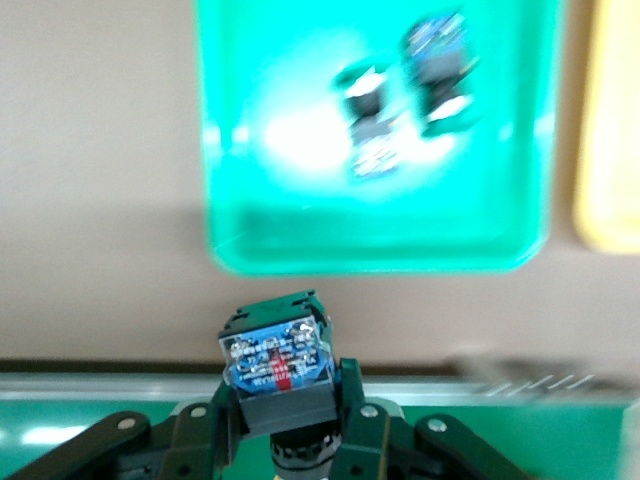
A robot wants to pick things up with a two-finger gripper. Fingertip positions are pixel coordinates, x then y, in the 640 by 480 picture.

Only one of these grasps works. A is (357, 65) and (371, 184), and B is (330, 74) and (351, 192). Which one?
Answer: A

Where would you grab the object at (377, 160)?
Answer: [[332, 130], [403, 121]]

